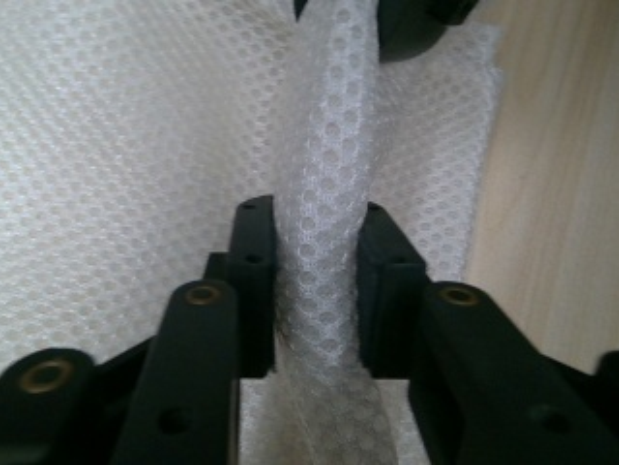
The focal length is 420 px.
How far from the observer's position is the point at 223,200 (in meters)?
0.12

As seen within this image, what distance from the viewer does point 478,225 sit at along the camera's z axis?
136mm

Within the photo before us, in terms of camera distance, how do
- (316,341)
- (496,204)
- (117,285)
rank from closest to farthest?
(316,341)
(117,285)
(496,204)

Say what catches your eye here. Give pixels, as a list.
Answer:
- mesh cloth [324,241]

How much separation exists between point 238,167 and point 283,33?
0.140 ft

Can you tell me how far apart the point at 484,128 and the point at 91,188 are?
0.409 ft

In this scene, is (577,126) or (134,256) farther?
(577,126)

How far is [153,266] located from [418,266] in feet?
0.26

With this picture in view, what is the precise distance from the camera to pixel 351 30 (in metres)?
0.08

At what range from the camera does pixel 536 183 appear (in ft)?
0.46

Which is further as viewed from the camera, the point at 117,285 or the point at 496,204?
the point at 496,204

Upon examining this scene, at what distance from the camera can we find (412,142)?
136 mm

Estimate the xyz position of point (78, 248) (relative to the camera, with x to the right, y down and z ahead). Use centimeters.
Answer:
(-6.8, 0.5, 11.8)

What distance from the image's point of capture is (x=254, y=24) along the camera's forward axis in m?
0.13

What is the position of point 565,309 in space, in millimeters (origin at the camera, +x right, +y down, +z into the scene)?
(77, 23, 131)

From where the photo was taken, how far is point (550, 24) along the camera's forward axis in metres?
0.15

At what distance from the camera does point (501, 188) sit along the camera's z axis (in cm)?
13.9

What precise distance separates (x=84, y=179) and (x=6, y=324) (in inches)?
1.79
